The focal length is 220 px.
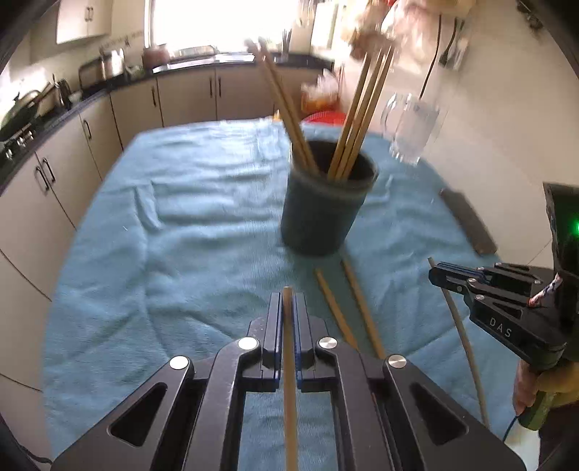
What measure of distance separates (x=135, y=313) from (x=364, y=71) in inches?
13.44

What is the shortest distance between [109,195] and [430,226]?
51.1 cm

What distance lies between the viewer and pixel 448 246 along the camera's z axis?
28.3 centimetres

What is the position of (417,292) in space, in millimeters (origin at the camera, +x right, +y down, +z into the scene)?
(152, 60, 225)

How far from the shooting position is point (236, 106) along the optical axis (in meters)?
1.185

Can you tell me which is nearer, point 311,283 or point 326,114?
point 311,283

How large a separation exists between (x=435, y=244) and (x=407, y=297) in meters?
0.120

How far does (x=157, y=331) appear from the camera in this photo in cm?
16.4

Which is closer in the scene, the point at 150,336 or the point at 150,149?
the point at 150,336

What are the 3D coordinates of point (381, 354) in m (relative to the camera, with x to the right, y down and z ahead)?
(0.086, 0.104, 0.173)

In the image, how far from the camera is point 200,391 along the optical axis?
0.184 feet

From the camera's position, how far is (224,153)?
35.4 cm

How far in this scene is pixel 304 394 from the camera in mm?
150

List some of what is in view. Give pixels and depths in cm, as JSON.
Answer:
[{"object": "blue-towelled desk", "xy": [180, 217], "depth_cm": 25.1}, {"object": "dark holder cup", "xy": [324, 203], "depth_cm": 18.0}]

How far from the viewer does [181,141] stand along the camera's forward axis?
376mm

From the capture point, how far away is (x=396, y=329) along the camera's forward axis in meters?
0.195

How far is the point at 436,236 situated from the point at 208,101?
1.388m

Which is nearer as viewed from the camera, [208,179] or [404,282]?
[404,282]
